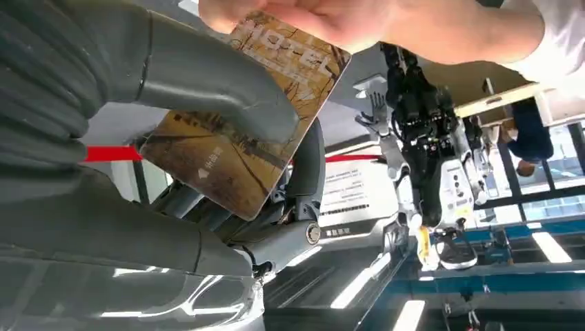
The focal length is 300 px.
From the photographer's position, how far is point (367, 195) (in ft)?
24.88

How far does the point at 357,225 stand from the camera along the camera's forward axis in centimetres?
767.4

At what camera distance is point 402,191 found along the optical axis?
1.71 meters

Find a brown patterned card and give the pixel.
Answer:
(242, 138)

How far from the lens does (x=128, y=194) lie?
3366 millimetres

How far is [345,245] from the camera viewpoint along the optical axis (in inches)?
305.60

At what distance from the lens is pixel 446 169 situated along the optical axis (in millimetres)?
1736

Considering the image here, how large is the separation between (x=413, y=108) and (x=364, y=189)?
595.9 centimetres

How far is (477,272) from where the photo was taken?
367.5 cm

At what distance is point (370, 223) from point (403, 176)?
6138 mm

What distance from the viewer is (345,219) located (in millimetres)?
7789

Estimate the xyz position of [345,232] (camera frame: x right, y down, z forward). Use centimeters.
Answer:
(136.3, 167.9, 779.4)

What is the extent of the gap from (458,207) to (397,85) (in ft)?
2.71

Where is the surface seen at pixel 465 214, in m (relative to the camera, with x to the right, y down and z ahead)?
(1.016, 0.277, 1.742)

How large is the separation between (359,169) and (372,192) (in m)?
0.64
